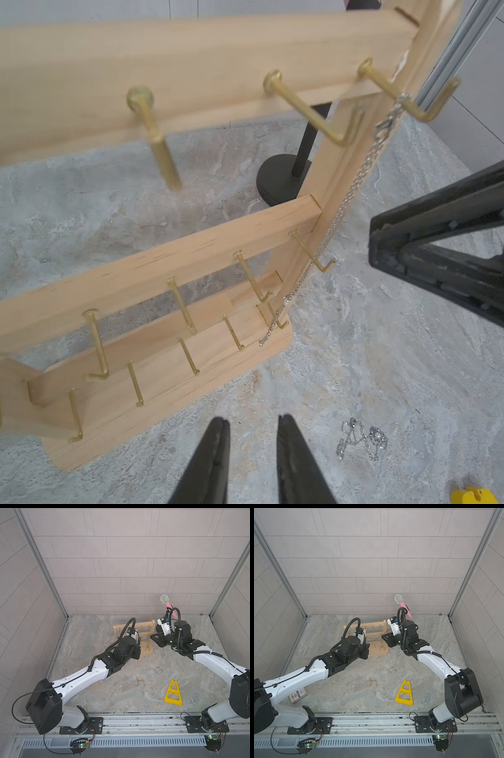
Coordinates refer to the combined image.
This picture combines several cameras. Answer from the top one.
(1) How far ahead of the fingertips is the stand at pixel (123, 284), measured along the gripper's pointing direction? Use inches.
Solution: 2.1 inches
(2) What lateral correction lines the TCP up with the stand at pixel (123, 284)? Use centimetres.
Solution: Left 6.2 centimetres
